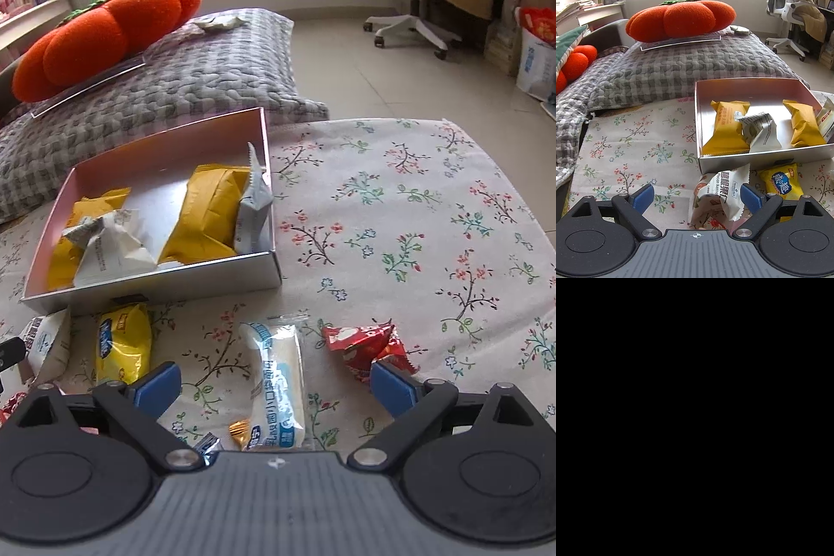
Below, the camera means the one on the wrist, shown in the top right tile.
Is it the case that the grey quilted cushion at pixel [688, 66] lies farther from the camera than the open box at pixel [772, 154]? Yes
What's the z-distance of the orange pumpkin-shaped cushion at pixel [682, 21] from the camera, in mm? That's 328 mm.
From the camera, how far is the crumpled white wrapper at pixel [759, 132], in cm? It's roughly 21.2 cm from the lens.
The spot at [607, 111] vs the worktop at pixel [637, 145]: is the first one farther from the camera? Yes
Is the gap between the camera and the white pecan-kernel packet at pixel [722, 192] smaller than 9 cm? No
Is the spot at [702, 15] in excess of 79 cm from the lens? No
